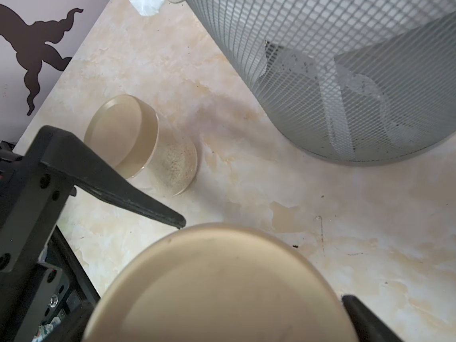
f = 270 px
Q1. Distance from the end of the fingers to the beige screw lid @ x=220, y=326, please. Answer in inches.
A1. 0.5 inches

